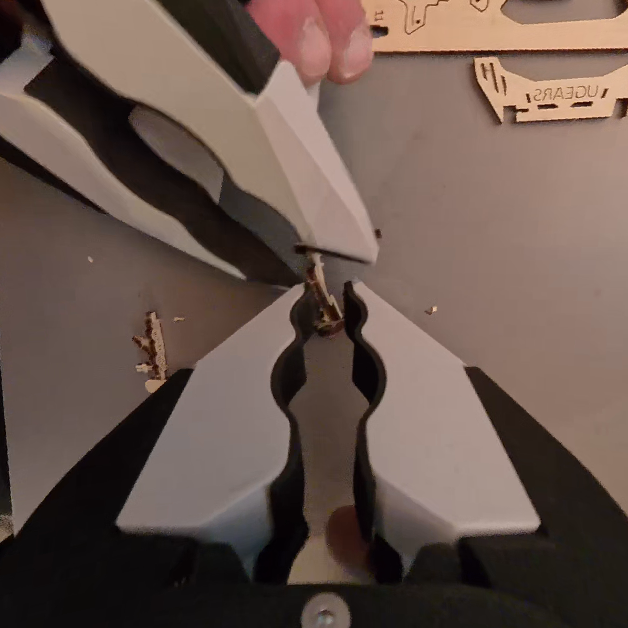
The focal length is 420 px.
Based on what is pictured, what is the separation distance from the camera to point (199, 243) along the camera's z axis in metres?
0.134

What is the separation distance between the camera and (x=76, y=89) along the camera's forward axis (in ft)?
0.358

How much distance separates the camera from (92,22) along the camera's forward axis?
8.1 centimetres

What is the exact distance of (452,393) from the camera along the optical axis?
0.282 feet

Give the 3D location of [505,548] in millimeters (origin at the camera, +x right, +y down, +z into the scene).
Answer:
(28, 34, 59)

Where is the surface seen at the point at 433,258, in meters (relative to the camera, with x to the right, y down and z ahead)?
(0.047, -0.021, 0.161)

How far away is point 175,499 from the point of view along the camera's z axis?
0.219ft

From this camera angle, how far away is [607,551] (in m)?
0.058

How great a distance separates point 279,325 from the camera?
4.29 inches

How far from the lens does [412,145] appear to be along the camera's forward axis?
0.156 meters

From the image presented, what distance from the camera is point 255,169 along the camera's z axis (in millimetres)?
101

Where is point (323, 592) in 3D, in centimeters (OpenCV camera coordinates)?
(0.1, 3.5, 5.1)
